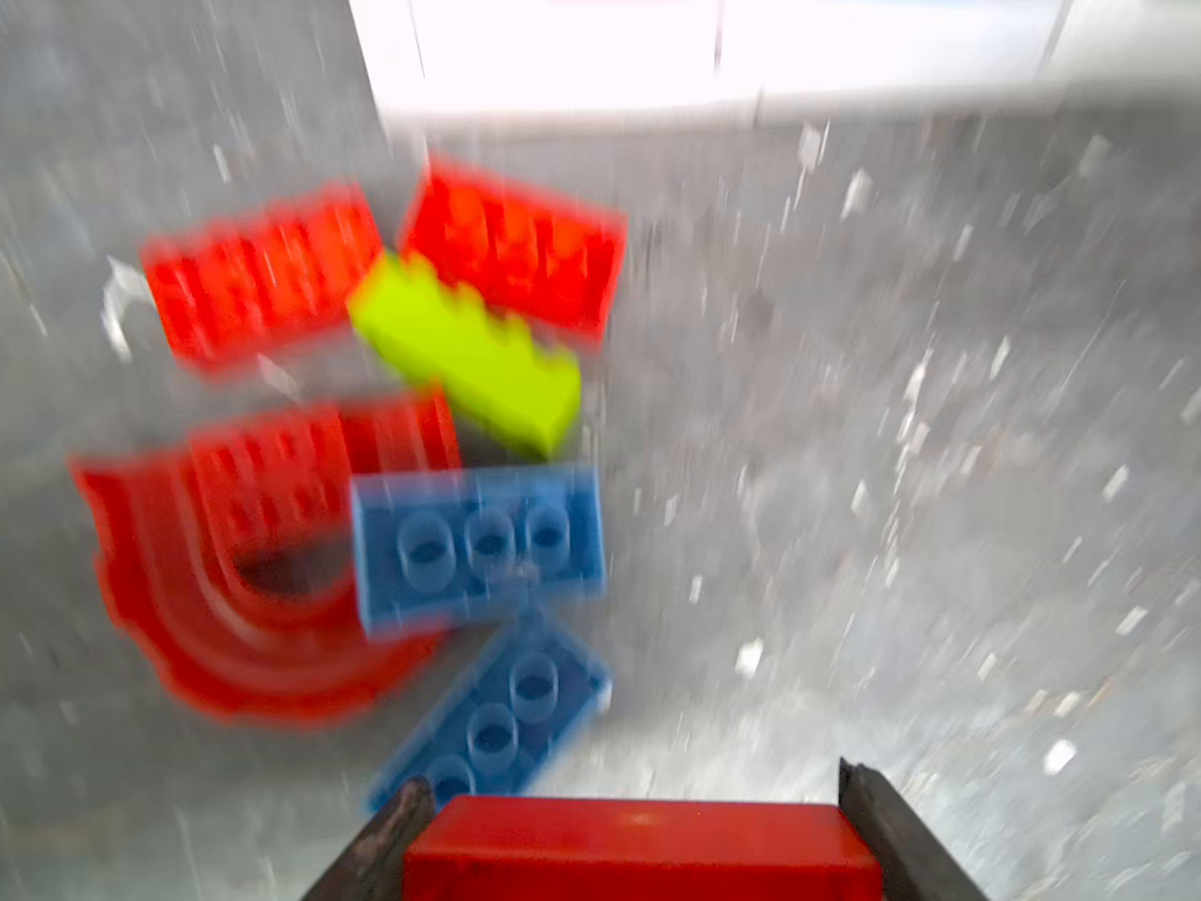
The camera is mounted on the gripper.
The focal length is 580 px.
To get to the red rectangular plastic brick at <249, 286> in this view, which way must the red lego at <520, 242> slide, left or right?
left
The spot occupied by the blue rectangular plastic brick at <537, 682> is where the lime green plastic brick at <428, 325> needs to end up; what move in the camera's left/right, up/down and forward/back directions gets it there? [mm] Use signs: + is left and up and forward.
-31, -92, -2
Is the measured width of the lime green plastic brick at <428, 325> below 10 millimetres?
No
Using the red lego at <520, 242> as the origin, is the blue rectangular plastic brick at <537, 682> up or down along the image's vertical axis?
down
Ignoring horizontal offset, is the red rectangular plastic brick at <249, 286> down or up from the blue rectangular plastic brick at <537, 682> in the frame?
up
